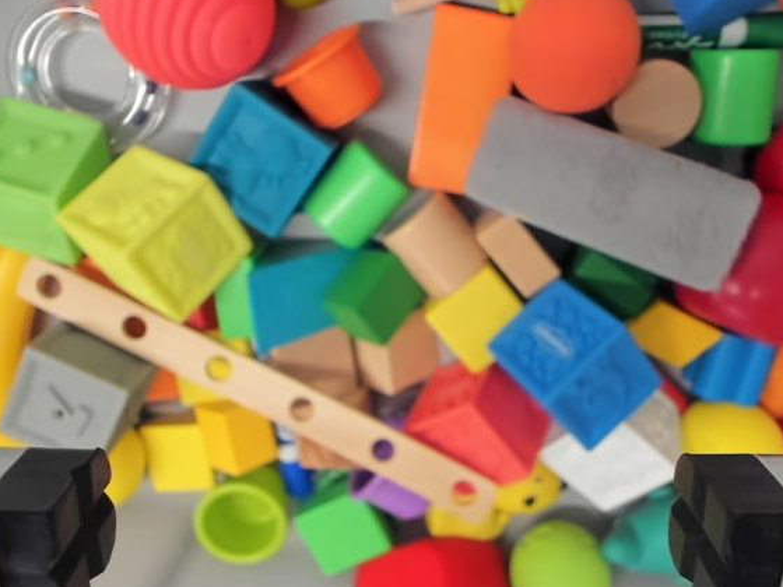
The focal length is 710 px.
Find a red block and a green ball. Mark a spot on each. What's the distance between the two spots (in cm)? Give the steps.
Red block: at (431, 576), depth ≈ 41.1 cm
Green ball: at (561, 579), depth ≈ 42.2 cm
Offset across the image ≈ 7.7 cm
Depth offset = 42.2 − 41.1 = 1.1 cm
Distance = √(offset across the image² + depth offset²) = √(7.7² + 1.1²) = 7.8 cm
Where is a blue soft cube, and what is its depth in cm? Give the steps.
Position in the image: (564, 348)
Edge pixels: (524, 307), (631, 414)
Span in the image = √((631 − 524)² + (414 − 307)²) = 151 px
Physical span ≈ 7.5 cm
Depth = focal length × physical span ÷ span in the image = 710 × 7.5 ÷ 151 = 35.3 cm
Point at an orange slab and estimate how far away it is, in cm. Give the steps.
Position in the image: (467, 64)
Edge pixels: (449, 190), (479, 9)
Span in the image = √((479 − 449)² + (190 − 9)²) = 183 px
Physical span ≈ 9.1 cm
Depth = focal length × physical span ÷ span in the image = 710 × 9.1 ÷ 183 = 35.3 cm
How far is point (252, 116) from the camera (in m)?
0.341
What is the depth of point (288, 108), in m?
0.357
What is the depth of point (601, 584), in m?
0.428
